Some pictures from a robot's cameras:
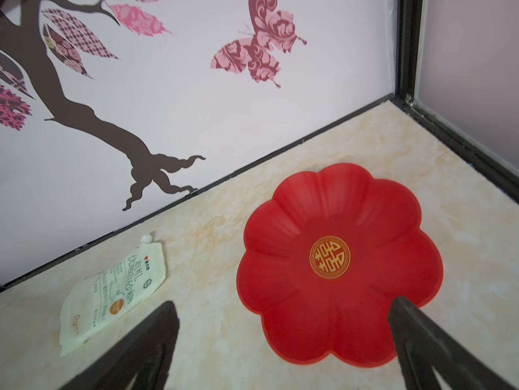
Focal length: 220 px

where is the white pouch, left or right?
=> left
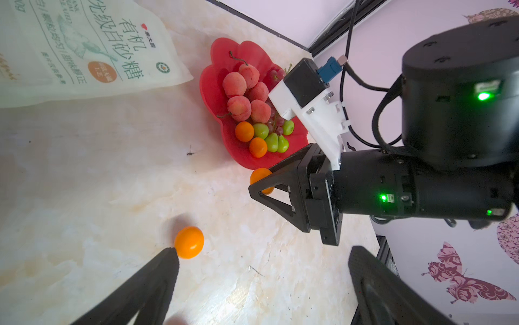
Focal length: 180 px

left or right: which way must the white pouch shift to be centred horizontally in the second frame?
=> right
